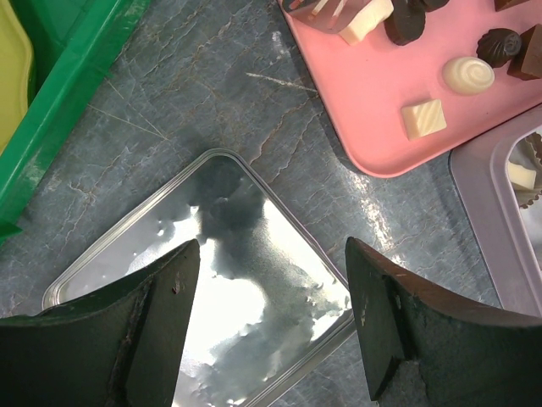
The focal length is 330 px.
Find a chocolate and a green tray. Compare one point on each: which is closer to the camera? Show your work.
Chocolate: pixel (500, 46), depth ≈ 24.4 cm
Green tray: pixel (78, 36), depth ≈ 16.9 cm
Depths: 16.9 < 24.4
Answer: green tray
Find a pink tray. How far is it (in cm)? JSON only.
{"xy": [367, 80], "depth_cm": 24.9}
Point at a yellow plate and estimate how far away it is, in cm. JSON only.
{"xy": [15, 47], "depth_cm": 20.8}
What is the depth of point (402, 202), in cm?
27.0
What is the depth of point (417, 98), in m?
0.26
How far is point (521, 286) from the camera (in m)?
0.25
